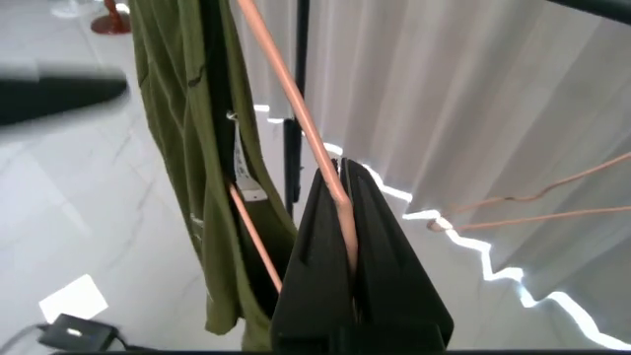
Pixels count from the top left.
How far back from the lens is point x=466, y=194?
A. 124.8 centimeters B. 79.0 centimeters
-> A.
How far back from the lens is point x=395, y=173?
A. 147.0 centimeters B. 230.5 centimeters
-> A.
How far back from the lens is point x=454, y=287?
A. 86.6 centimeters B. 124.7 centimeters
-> B.
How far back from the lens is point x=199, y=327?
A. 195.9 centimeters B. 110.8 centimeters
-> B.
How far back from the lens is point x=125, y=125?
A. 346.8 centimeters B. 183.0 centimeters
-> B.
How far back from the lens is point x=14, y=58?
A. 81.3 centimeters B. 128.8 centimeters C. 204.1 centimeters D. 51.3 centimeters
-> C.
